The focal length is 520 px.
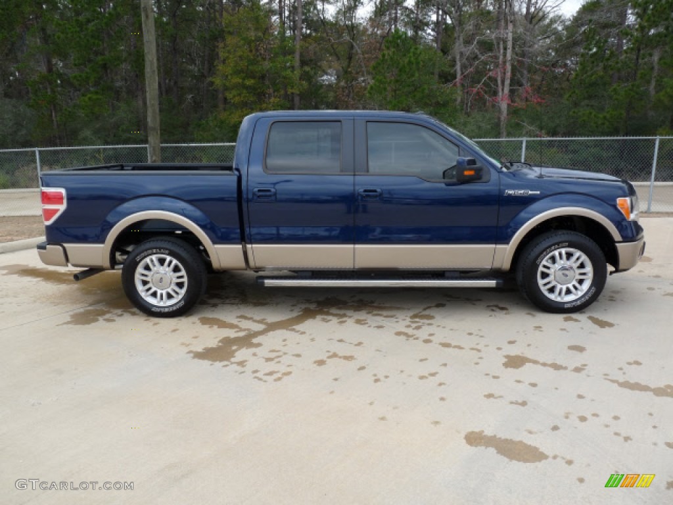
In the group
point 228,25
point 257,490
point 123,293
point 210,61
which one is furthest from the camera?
point 210,61

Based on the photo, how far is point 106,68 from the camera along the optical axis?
91.4ft

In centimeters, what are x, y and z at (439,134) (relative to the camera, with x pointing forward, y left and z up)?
(511, -100, 115)

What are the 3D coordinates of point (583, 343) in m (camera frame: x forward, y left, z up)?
(4.54, -2.14, -0.79)

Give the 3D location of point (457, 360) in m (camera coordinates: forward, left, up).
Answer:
(4.24, -0.98, -0.87)

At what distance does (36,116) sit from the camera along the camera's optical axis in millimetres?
28250

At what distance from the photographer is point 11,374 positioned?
4.08 metres

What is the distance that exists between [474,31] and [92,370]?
2683cm

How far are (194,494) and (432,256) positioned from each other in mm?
3217

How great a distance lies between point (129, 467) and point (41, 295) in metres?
4.10

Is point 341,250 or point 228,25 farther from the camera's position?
point 228,25

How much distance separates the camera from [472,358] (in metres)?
4.27

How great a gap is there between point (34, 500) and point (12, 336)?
273 cm

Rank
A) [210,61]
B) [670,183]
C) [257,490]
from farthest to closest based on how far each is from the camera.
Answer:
[210,61], [670,183], [257,490]

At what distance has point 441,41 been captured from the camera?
3438 cm

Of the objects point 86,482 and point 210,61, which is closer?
point 86,482

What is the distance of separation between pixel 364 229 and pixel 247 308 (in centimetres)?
161

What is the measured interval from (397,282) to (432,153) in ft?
4.27

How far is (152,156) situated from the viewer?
1143cm

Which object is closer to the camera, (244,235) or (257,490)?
(257,490)

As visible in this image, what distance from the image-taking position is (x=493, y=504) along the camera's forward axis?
2578 millimetres

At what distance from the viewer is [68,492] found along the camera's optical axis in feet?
8.91

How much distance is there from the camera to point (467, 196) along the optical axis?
198 inches
